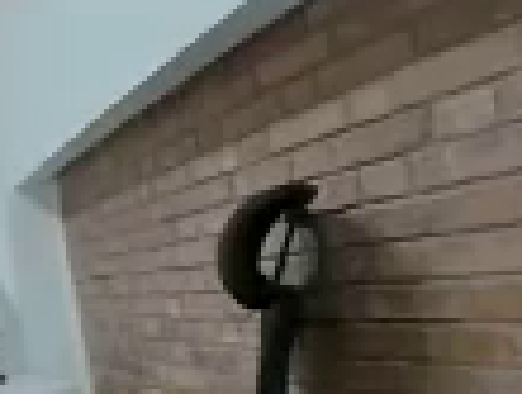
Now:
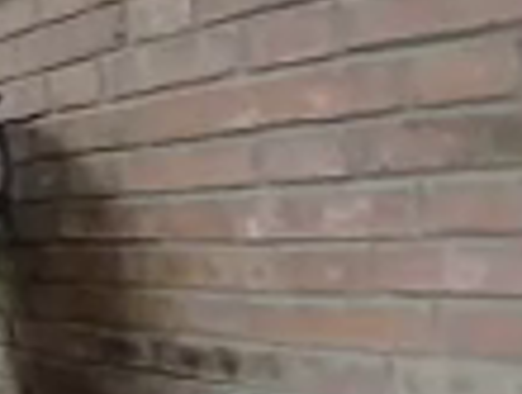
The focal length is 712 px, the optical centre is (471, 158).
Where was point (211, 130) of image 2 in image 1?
[517, 218]
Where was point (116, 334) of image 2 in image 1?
out of view
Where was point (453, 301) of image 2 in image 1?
out of view
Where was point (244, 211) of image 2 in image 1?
out of view
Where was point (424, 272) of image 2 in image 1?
out of view
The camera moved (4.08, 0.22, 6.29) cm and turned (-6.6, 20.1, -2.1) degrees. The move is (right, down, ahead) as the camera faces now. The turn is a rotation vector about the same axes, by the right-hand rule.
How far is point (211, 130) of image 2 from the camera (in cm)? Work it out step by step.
In image 1: (517, 218)
Lens distortion: too large to triangulate
Depth by eye ≈ 73.1 cm
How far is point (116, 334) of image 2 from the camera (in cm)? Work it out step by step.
In image 1: out of view, so can't triangulate
Depth by eye ≈ 86.4 cm
